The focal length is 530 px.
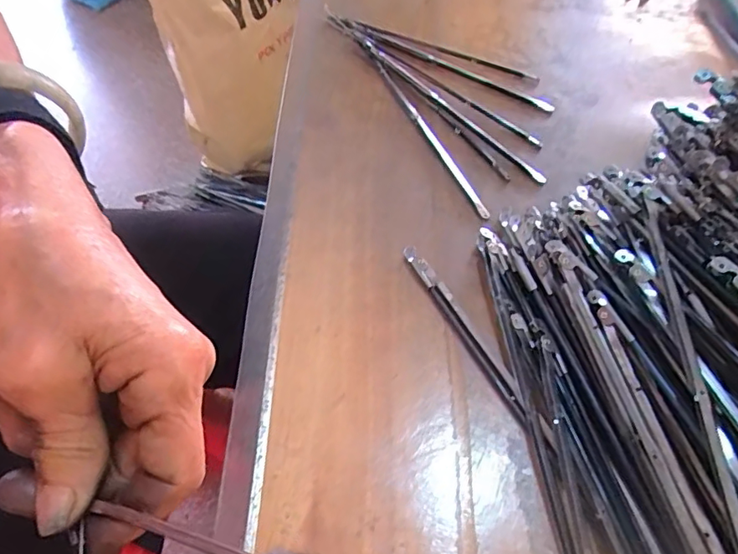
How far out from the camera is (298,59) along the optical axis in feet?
1.33

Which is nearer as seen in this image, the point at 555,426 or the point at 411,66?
the point at 555,426

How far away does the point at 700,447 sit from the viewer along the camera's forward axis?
0.650 ft

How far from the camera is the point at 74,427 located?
18.1 centimetres

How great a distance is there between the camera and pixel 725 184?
0.23 metres

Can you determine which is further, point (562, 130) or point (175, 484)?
point (562, 130)

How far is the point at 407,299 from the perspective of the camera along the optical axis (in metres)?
0.28

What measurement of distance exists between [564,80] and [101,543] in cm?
38.2

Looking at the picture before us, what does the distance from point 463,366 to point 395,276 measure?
6.2 centimetres

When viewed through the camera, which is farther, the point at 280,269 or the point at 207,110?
the point at 207,110

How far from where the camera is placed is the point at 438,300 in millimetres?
272

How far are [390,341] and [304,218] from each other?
0.10 metres

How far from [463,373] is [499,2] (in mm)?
340

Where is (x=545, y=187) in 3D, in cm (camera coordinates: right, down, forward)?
(10.8, -5.5, 32.8)

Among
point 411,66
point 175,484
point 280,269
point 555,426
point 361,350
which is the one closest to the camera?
point 175,484

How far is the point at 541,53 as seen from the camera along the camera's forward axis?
40.0 cm

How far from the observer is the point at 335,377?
24.7cm

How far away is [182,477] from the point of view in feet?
0.60

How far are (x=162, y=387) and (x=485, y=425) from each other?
13.6 cm

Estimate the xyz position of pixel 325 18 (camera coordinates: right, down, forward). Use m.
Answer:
(-0.035, -0.205, 0.425)

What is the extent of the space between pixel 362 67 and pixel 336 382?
253mm

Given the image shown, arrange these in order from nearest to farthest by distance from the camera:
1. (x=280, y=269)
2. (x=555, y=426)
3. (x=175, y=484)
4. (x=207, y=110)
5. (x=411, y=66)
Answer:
(x=175, y=484)
(x=555, y=426)
(x=280, y=269)
(x=411, y=66)
(x=207, y=110)

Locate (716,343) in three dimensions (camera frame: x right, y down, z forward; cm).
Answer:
(13.7, 2.6, 21.1)
